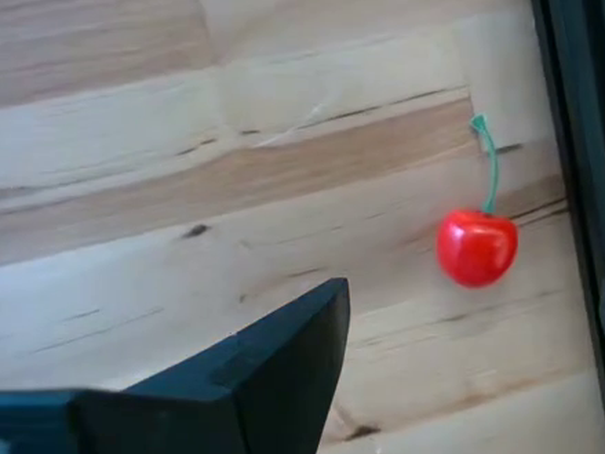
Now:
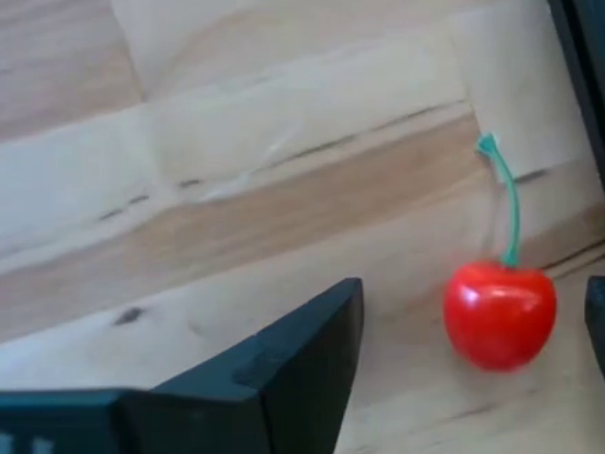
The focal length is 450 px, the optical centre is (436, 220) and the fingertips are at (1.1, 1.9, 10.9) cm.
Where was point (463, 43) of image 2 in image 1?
[466, 42]
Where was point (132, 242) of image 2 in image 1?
[200, 174]
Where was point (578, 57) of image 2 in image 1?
[551, 62]
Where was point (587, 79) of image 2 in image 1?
[557, 79]
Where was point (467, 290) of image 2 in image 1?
[455, 228]
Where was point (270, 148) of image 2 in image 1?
[312, 110]
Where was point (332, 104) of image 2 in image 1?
[362, 80]
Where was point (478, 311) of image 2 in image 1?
[462, 244]
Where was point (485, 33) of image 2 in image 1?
[484, 36]
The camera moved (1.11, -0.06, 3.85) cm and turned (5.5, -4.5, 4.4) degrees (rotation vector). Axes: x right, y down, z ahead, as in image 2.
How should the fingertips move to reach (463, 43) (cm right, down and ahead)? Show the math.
Match in image 1: (466, 42)
Lens distortion: small
With the camera's turn undone = (466, 42) rotated by (-5.5, 4.5, -4.4) degrees = (488, 86)
Parallax in y = 86 - 43 = 43 px
Pixels from centre = 86 - 220 = -134 px
Depth = (focal length * move down - pixels from centre * move ahead) / parallax = (450 * (-0.06) - (-134) * 3.85) / 43 = (-27 - (-515.9)) / 43 = 488.9 / 43 = 11.4 cm
Right of the camera = (x - centre x) * depth / focal length = (463 - 436) * 11.4 / 450 = 0.7 cm
Down from the camera = (y - centre y) * depth / focal length = (43 - 220) * 11.4 / 450 = -4.5 cm
From the fingertips = (right, down, depth) - fingertips = (0.7, -4.5, 11.4) - (1.1, 1.9, 10.9) = (-0.4, -6.4, 0.5) cm
Between the fingers? no
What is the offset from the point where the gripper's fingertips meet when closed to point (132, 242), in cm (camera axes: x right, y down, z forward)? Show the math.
Match in image 1: (200, 174)
Lens distortion: small
With the camera's turn undone = (200, 174) rotated by (-5.5, 4.5, -4.4) degrees = (243, 234)
Parallax in x = 243 - 132 = 111 px
Pixels from centre = 243 - 436 = -193 px
Depth = (focal length * move right - pixels from centre * move ahead) / parallax = (450 * 1.11 - (-193) * 3.85) / 111 = (499.5 - (-743.05)) / 111 = 1242.55 / 111 = 11.2 cm
Right of the camera = (x - centre x) * depth / focal length = (132 - 436) * 11.2 / 450 = -7.6 cm
Down from the camera = (y - centre y) * depth / focal length = (242 - 220) * 11.2 / 450 = 0.5 cm
From the fingertips = (right, down, depth) - fingertips = (-7.6, 0.5, 11.2) - (1.1, 1.9, 10.9) = (-8.7, -1.4, 0.3) cm
Between the fingers? no
